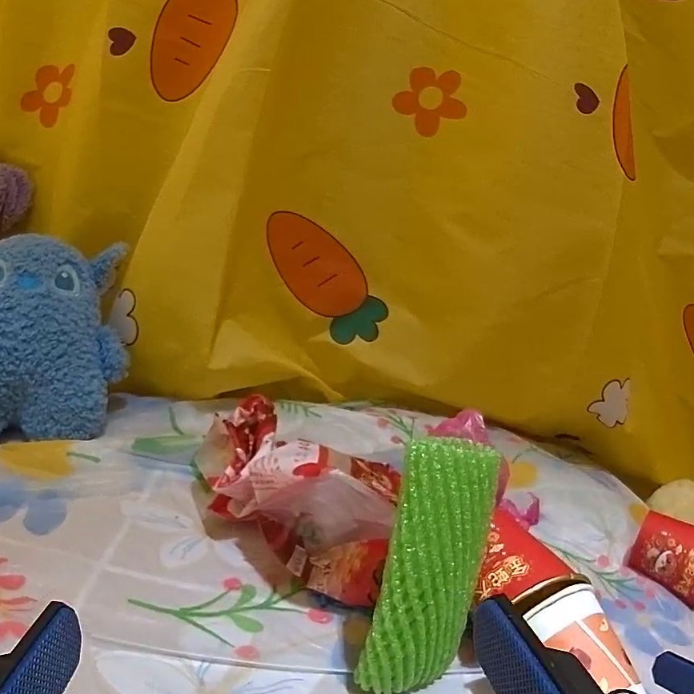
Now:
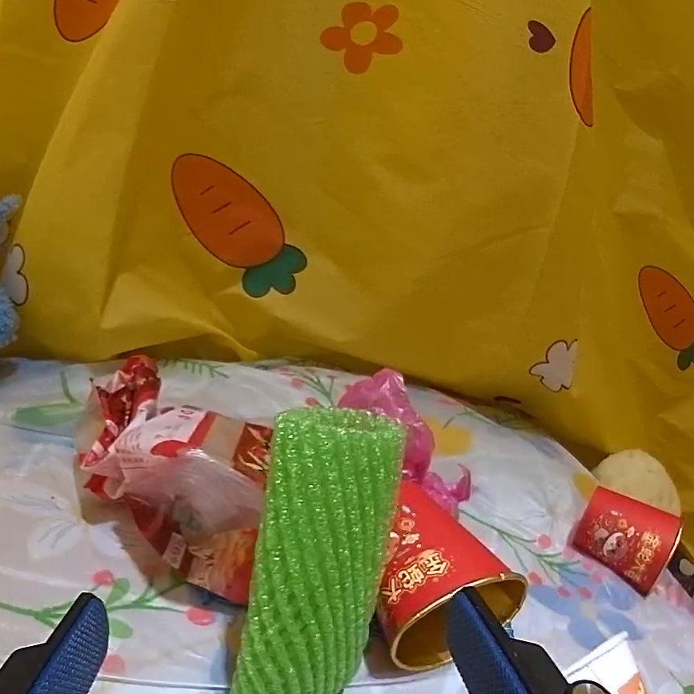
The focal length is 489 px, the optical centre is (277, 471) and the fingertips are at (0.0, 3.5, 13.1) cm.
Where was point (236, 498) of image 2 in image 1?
[359, 512]
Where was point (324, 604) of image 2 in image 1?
[441, 588]
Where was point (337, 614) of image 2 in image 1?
[449, 598]
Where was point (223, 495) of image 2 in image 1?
[346, 510]
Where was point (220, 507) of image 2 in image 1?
[341, 522]
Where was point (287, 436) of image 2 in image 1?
[420, 454]
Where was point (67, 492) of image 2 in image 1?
[190, 513]
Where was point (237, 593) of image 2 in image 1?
[351, 596]
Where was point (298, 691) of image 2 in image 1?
[413, 667]
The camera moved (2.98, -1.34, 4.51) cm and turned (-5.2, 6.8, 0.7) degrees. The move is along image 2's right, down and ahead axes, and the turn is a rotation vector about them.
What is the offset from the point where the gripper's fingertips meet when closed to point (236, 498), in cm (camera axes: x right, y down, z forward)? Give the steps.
Match in image 1: (359, 512)
Lens distortion: small
With the camera's turn undone = (359, 512) rotated by (5.2, -6.8, -0.7) degrees = (300, 467)
Disparity in x = 300 − 236 = 64 px
Pixels from centre = 300 − 277 = 23 px
Depth = (focal length × move right − pixels from centre × move ahead) / disparity = (489 × 2.98 − 23 × 4.51) / 64 = (1457.22 − 103.73) / 64 = 1353.49 / 64 = 21.1 cm
Right of the camera = (x − centre x) × depth / focal length = (236 − 277) × 21.1 / 489 = -1.8 cm
Down from the camera = (y − centre y) × depth / focal length = (498 − 471) × 21.1 / 489 = 1.2 cm
From the fingertips = (right, down, depth) − fingertips = (-1.8, 1.2, 21.1) − (0.0, 3.5, 13.1) = (-1.8, -2.3, 8.0) cm
Between the fingers? no
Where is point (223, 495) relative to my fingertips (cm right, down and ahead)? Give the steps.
Match in image 1: (346, 510)
Lens distortion: small
With the camera's turn undone = (346, 510) rotated by (5.2, -6.8, -0.7) degrees = (288, 465)
Disparity in x = 288 − 223 = 65 px
Pixels from centre = 288 − 277 = 11 px
Depth = (focal length × move right − pixels from centre × move ahead) / disparity = (489 × 2.98 − 11 × 4.51) / 65 = (1457.22 − 49.61) / 65 = 1407.61 / 65 = 21.7 cm
Right of the camera = (x − centre x) × depth / focal length = (223 − 277) × 21.7 / 489 = -2.4 cm
Down from the camera = (y − centre y) × depth / focal length = (495 − 471) × 21.7 / 489 = 1.1 cm
From the fingertips = (right, down, depth) − fingertips = (-2.4, 1.1, 21.7) − (0.0, 3.5, 13.1) = (-2.4, -2.4, 8.6) cm
Between the fingers? no
